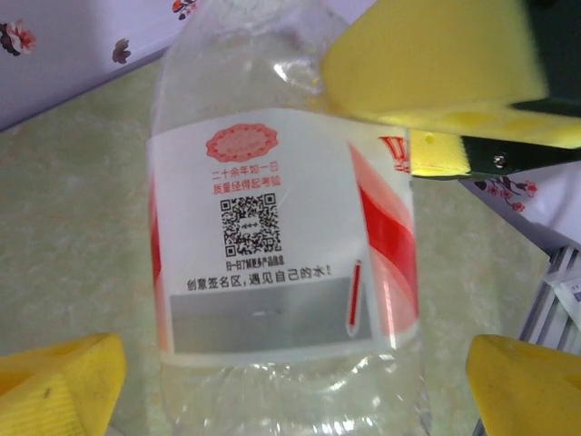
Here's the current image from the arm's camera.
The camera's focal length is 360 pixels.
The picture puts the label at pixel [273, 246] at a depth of 73 millimetres.
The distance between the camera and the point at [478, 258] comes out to 563 millimetres.
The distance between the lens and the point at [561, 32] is 61 millimetres.
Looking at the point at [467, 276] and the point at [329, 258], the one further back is the point at [467, 276].
